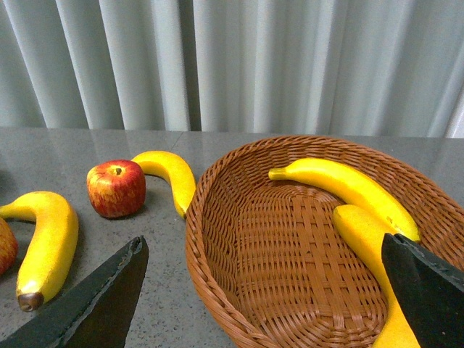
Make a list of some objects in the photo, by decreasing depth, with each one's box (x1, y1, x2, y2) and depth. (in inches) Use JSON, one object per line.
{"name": "yellow banana", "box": [132, 151, 196, 219], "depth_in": 16.2}
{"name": "yellow banana", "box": [268, 158, 420, 241], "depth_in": 13.6}
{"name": "red apple", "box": [86, 160, 146, 218], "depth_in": 13.3}
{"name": "brown wicker basket", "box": [186, 136, 464, 347], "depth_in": 11.4}
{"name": "red apple", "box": [0, 218, 18, 275], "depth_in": 11.4}
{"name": "yellow banana", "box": [0, 191, 78, 311], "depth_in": 10.0}

